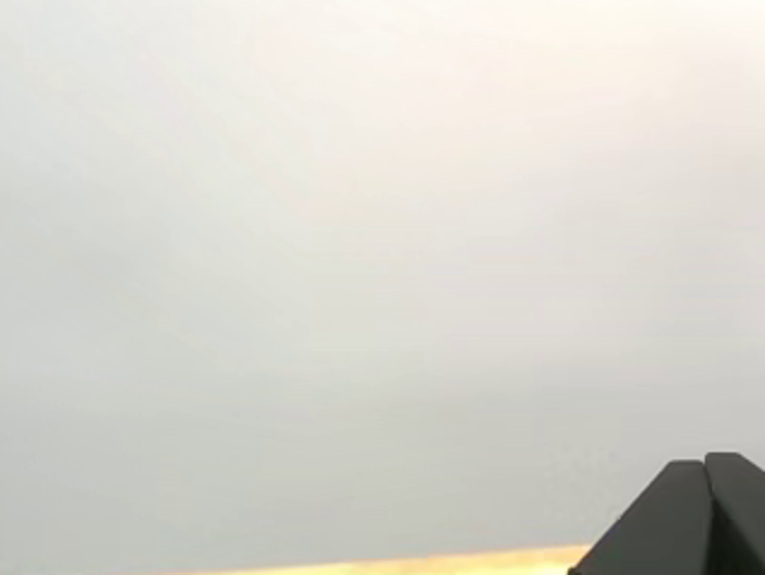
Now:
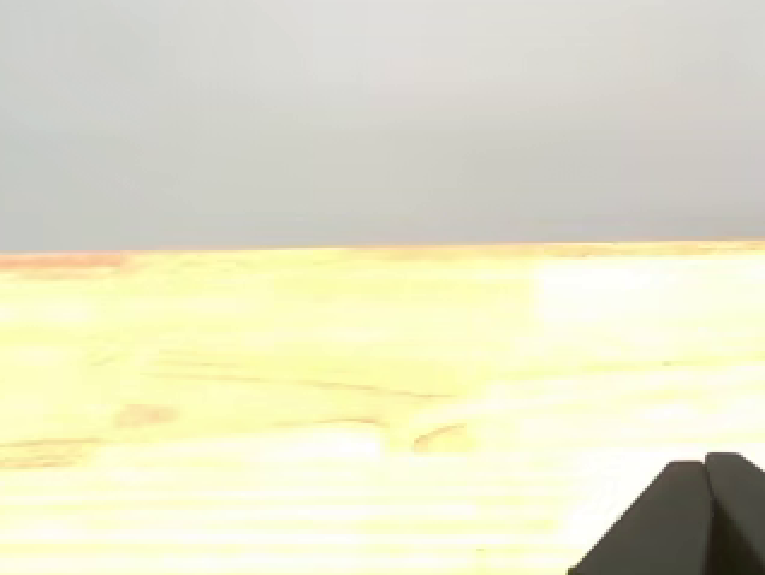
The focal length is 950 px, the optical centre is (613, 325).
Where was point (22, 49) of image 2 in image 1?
[46, 345]
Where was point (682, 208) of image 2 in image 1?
hidden
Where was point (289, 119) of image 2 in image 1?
[297, 397]
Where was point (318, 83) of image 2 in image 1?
[325, 362]
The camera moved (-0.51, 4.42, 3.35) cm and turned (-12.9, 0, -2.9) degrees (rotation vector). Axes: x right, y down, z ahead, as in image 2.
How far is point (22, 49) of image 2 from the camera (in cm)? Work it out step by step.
Match in image 1: (46, 345)
Lens distortion: too large to triangulate
Estimated depth ≈ 91.5 cm
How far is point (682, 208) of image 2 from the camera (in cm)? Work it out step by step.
Match in image 1: hidden, so can't triangulate
Estimated depth ≈ 105.9 cm
